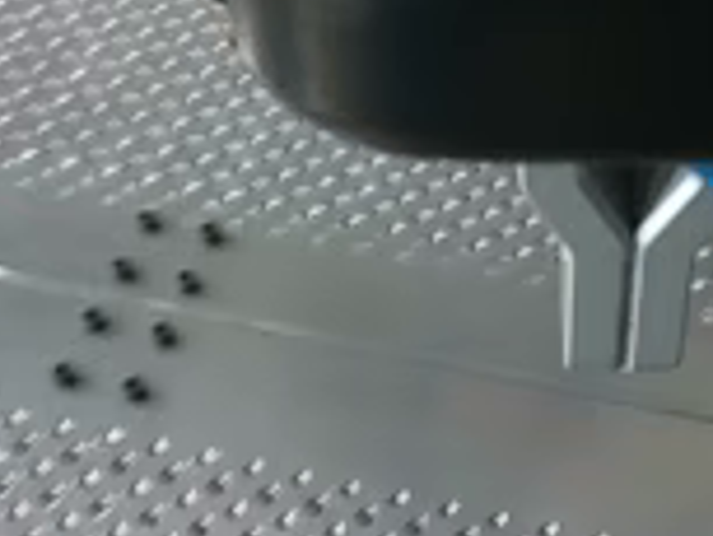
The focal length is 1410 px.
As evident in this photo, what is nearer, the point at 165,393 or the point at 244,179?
the point at 165,393

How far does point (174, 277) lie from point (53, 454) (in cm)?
10.0

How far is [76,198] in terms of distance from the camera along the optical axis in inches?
26.49

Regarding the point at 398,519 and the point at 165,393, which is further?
the point at 165,393

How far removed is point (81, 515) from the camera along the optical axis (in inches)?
22.06

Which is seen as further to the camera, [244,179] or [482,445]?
[244,179]

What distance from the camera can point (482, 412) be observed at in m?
0.583

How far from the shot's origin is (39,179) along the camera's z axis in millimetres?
681

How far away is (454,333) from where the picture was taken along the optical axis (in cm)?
61.0

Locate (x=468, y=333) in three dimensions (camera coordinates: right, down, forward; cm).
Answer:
(4.8, 2.8, 61.0)

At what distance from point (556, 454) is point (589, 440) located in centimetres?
1.5

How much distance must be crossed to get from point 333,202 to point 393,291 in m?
0.062

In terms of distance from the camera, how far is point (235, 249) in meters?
0.648

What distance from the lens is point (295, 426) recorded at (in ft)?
1.912

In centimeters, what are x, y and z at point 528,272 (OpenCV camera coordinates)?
(7.7, 0.2, 63.1)

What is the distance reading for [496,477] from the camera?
562 mm

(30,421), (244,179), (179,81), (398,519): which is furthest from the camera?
(179,81)

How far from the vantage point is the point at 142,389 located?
0.599m

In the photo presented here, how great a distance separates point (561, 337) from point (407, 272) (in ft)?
0.252

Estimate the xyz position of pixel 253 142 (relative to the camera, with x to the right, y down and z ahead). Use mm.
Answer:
(-49, -61, 694)

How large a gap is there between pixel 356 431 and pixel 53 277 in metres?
0.158

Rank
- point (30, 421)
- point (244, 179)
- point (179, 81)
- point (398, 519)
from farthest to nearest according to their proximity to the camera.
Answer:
1. point (179, 81)
2. point (244, 179)
3. point (30, 421)
4. point (398, 519)

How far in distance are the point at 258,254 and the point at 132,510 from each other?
0.137 m
